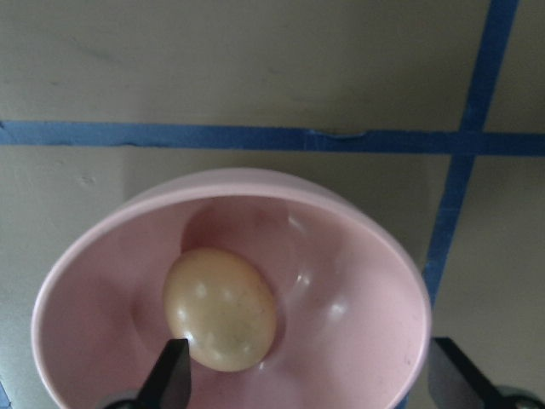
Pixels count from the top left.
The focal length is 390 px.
1. In order to align with the egg, should the arm translate left or right? Reply in plain English.
Left, that's it.
2. Seen from my wrist camera, is the egg above or below my line, and how far? Reply in plain English.
2cm up in the wrist view.
3. Break down the path from the hand to the bowl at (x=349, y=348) into its three gripper-frame parts. Reply in plain English.
Roughly 2cm right, 0cm down and 1cm forward.
